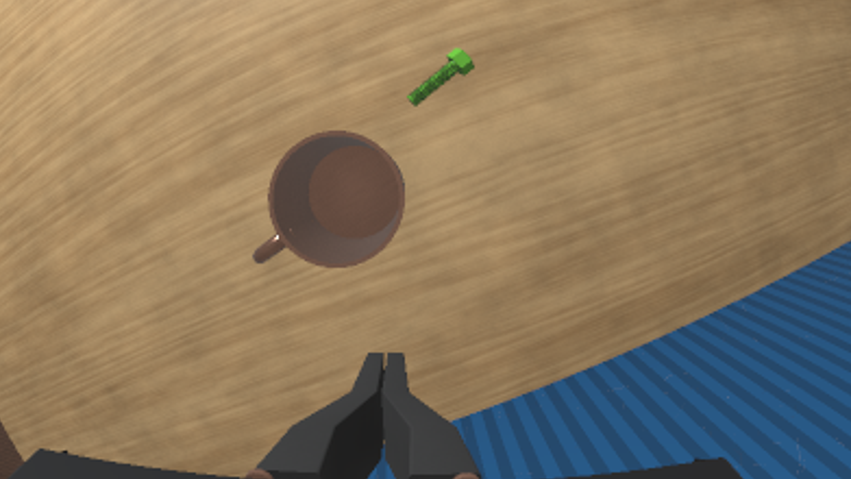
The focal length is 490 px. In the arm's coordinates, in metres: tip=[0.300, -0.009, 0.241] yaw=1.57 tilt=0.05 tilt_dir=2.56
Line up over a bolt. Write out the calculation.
Bolt: at (442, 75)
Spot straight below the gripper: (398, 247)
Offset right in the picture ~ 0.036 m
Offset up in the picture ~ 0.137 m
Picture right, in the arm's axes = (cos(yaw), sin(yaw)) = (cos(1.57), sin(1.57)) = (0.001, 1.000)
Picture up, in the arm's axes = (-sin(yaw), cos(yaw)) = (-1.000, 0.001)
Move = offset right * picture right + offset up * picture up = 0.036 * (0.001, 1.000) + 0.137 * (-1.000, 0.001) = (-0.137, 0.036) m
New position = tip + move = (0.300, -0.009) + (-0.137, 0.036) = (0.163, 0.027) m
Length of the move = sqrt((-0.137)**2 + 0.036**2) = 0.142 m
Lined up to begin with (within 0.02 m)? 0.142 >= 0.02, so no
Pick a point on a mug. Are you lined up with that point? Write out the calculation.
Mug: at (334, 201)
Spot straight below the gripper: (398, 247)
Offset right in the picture ~ -0.051 m
Offset up in the picture ~ 0.039 m
Picture right, in the arm's axes = (cos(yaw), sin(yaw)) = (cos(1.57), sin(1.57)) = (0.001, 1.000)
Picture up, in the arm's axes = (-sin(yaw), cos(yaw)) = (-1.000, 0.001)
Move = offset right * picture right + offset up * picture up = -0.051 * (0.001, 1.000) + 0.039 * (-1.000, 0.001) = (-0.039, -0.051) m
New position = tip + move = (0.300, -0.009) + (-0.039, -0.051) = (0.261, -0.060) m
Length of the move = sqrt((-0.039)**2 + (-0.051)**2) = 0.064 m
Lined up (within 0.02 m)? 0.064 >= 0.02, so no
